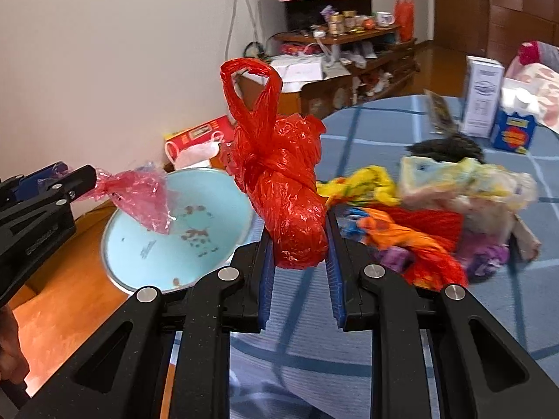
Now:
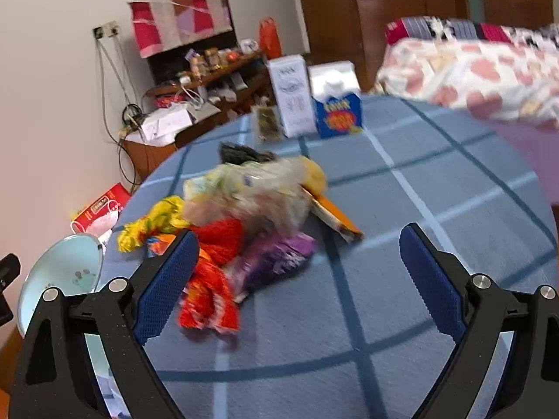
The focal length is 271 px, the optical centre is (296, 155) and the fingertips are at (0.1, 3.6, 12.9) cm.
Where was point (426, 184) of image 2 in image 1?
out of view
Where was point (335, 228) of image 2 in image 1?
[527, 246]
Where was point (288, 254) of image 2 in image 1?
[492, 260]
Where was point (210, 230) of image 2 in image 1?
[429, 218]
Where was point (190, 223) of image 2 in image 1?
[405, 203]
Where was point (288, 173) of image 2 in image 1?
[529, 188]
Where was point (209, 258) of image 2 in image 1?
[445, 252]
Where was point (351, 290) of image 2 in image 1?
[522, 303]
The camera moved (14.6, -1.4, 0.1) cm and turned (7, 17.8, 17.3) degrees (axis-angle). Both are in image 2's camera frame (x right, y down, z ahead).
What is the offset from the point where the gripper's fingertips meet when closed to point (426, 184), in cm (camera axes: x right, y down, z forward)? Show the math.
In image 1: out of view, so can't triangulate
Depth by eye ≈ 29.1 cm
Right of the camera ≈ 15.2 cm
Down from the camera ≈ 3.4 cm
Offset = (right, down, depth) − fingertips = (15.2, 3.4, 29.1) − (0.1, 3.6, 12.9) = (15.1, -0.2, 16.2) cm
Between the fingers? no
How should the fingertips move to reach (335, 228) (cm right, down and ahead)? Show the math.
In image 1: (527, 246)
Lens distortion: too large to triangulate
Depth by eye ≈ 22.9 cm
Right of the camera ≈ 3.4 cm
Down from the camera ≈ 6.4 cm
Offset = (right, down, depth) − fingertips = (3.4, 6.4, 22.9) − (0.1, 3.6, 12.9) = (3.3, 2.8, 10.0) cm
Between the fingers? no
